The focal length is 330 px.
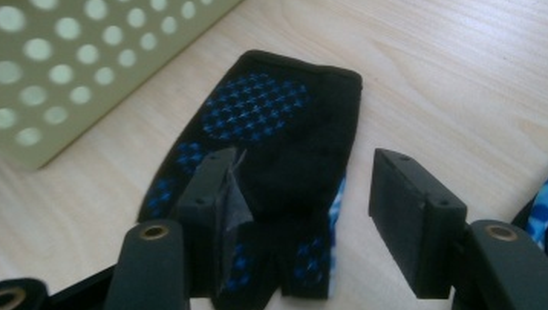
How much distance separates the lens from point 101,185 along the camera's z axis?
0.17 meters

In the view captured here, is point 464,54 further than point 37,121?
Yes

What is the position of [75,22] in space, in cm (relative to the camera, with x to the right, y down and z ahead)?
(-8.5, -5.7, 14.1)

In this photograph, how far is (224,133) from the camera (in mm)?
161

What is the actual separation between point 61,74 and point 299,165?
115 millimetres

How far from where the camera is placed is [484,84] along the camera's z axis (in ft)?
0.58

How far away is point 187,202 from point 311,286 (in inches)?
3.10

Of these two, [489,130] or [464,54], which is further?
[464,54]

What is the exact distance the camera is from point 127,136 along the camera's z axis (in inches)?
7.01

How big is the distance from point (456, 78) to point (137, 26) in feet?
0.56

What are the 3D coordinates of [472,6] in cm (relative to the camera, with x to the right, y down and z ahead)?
(12.3, -9.2, 20.4)

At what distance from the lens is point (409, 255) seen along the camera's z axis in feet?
0.25

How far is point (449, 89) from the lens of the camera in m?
0.18

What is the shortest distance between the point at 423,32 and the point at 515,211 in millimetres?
112

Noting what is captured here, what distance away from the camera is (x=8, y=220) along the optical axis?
161 mm

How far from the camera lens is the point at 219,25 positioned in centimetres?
21.2

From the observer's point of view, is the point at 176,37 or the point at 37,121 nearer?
the point at 37,121
